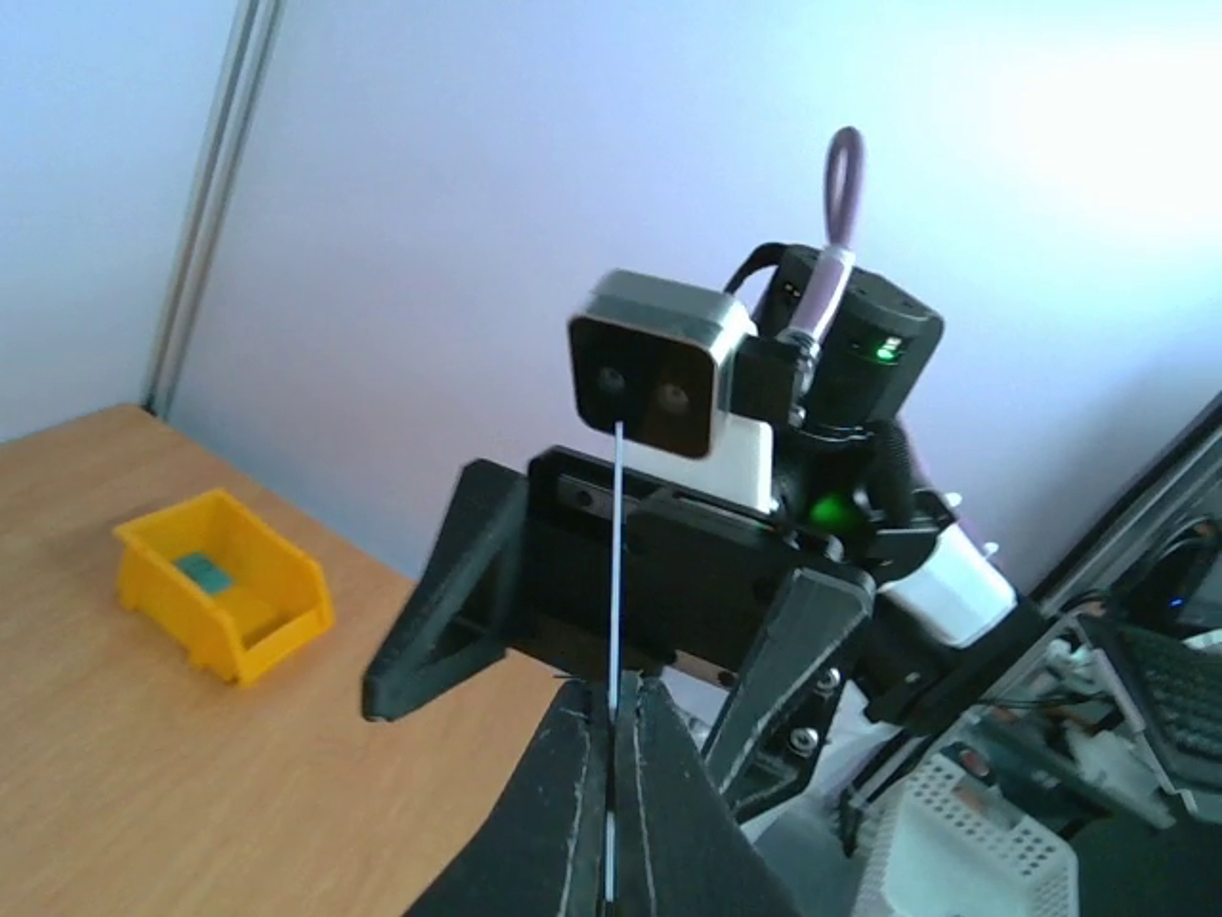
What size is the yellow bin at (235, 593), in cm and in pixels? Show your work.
Real span ≈ 18.6 cm
Edges: (142, 518), (297, 648)
Span in pixels = sqrt((297 - 142)^2 + (648 - 518)^2) = 202 px
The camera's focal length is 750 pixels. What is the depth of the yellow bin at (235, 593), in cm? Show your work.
Distance from the camera = focal length * real span / span in pixels = 750 * 18.6 / 202 = 69.1 cm
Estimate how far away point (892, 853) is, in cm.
79.5
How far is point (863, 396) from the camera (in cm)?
26.8
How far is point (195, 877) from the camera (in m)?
0.544
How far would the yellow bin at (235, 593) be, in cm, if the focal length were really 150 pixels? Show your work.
Distance from the camera = focal length * real span / span in pixels = 150 * 18.6 / 202 = 13.8 cm
